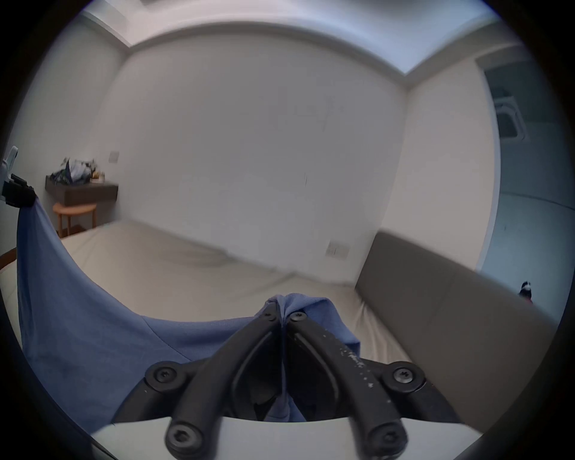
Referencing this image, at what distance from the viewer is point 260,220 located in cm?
116.2

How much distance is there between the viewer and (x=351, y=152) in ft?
3.62

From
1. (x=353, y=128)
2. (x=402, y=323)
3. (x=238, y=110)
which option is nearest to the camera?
(x=402, y=323)

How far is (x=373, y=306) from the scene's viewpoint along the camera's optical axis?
3.077ft

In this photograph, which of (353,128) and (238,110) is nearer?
(238,110)

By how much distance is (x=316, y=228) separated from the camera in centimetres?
119.9

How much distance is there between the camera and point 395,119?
3.453 feet

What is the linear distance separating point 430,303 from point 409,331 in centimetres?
17.8

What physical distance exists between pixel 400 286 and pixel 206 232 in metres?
1.31

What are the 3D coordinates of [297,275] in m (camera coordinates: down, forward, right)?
(0.336, 1.259, 0.072)

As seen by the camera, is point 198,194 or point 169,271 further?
point 198,194

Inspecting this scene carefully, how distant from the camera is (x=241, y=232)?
1.17 metres

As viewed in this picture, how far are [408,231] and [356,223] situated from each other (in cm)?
39.8

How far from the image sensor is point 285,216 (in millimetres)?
1168

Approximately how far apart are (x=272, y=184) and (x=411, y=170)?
1013 millimetres

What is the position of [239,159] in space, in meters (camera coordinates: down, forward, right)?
(-0.485, 1.070, -0.328)

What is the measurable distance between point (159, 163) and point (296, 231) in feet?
3.96

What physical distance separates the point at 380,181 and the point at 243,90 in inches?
49.20

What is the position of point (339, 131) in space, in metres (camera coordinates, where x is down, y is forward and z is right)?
(-0.725, 1.067, 0.377)

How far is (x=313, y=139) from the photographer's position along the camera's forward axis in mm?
1072

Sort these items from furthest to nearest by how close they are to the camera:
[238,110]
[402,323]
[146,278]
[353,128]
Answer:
[353,128] > [238,110] > [402,323] > [146,278]

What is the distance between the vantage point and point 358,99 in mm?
1013

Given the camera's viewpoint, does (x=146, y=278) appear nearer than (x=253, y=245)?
Yes
